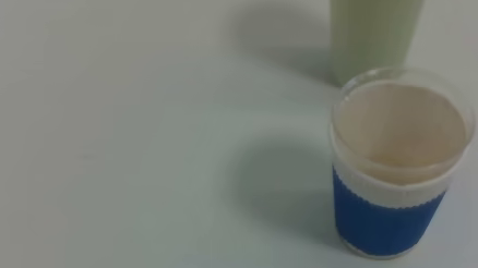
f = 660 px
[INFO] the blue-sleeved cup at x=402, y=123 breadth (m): 0.068
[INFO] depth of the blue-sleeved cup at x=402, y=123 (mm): 379
